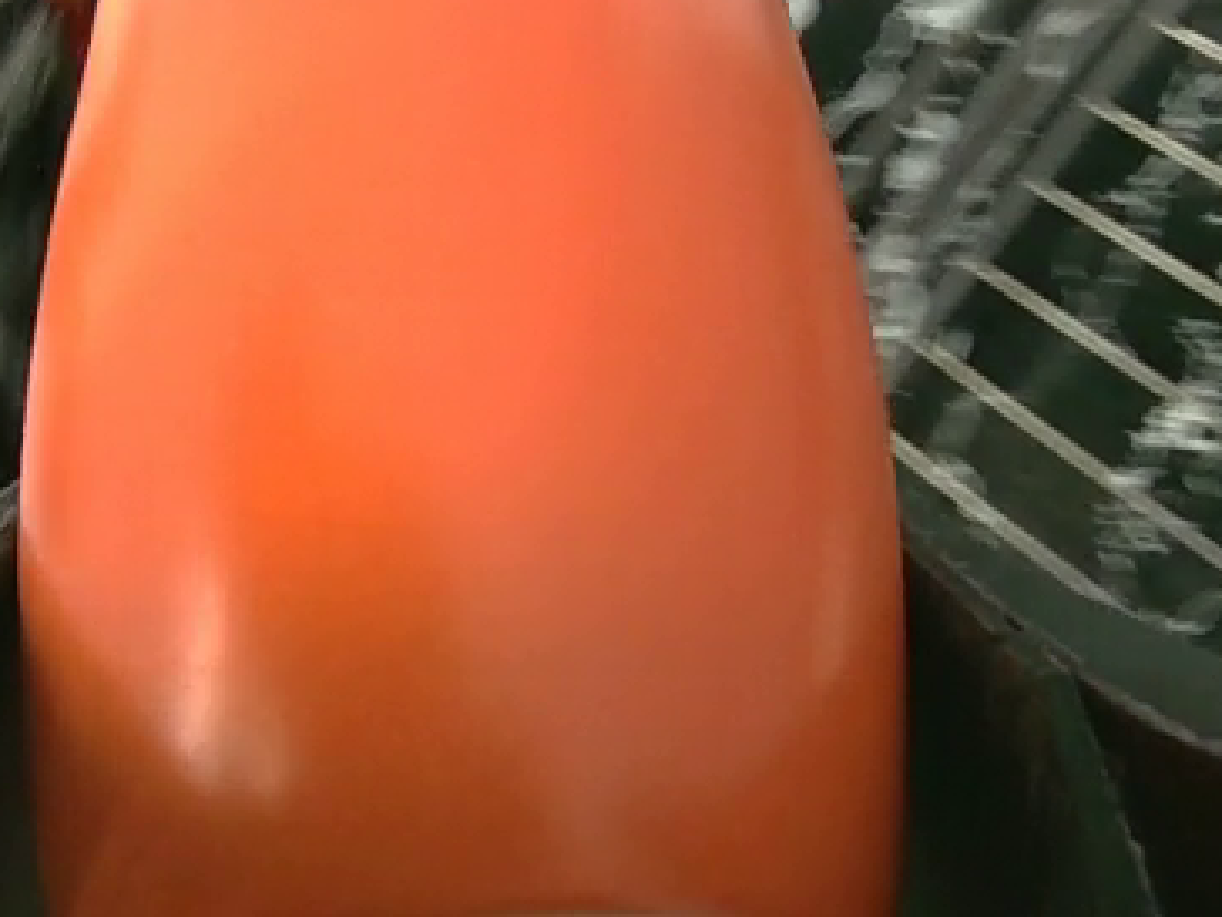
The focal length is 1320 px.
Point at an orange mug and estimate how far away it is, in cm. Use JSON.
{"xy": [468, 367], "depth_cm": 9.1}
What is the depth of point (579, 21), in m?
0.107
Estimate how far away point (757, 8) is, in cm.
12.3
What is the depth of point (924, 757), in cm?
10.6
